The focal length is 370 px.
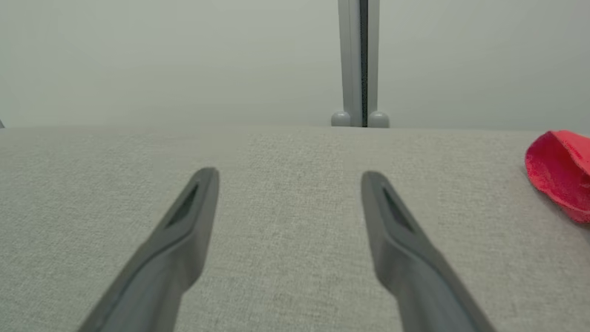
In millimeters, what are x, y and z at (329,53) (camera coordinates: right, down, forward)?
(61, -204, 653)

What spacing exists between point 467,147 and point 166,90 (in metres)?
0.643

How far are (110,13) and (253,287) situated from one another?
2.319 ft

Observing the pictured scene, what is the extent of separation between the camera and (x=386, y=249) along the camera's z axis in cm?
8.4

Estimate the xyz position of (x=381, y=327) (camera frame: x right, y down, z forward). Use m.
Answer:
(0.048, 0.090, 0.204)

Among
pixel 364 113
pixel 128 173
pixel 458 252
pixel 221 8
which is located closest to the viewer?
pixel 458 252

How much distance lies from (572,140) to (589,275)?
105 mm

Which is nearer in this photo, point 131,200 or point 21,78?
point 131,200

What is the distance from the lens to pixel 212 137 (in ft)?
1.415

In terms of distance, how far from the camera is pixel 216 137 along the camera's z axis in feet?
1.412

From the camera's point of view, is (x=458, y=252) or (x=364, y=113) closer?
(x=458, y=252)

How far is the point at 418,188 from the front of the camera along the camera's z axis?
30.2 centimetres

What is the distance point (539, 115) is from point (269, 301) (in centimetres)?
61.3

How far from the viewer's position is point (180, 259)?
0.257 feet

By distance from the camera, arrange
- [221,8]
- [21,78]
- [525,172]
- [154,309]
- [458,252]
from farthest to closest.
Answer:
[21,78] > [221,8] > [525,172] > [458,252] > [154,309]

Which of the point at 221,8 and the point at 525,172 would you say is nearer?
the point at 525,172

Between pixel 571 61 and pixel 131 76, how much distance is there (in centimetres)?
82.9

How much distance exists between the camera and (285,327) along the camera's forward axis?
21.0 centimetres

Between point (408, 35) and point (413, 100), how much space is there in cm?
11.9

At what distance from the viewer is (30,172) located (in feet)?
1.326

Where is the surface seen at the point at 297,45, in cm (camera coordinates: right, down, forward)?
(0.5, -22.1, 65.9)

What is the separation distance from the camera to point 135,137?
45.8 centimetres

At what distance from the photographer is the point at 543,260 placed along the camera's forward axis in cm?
22.9
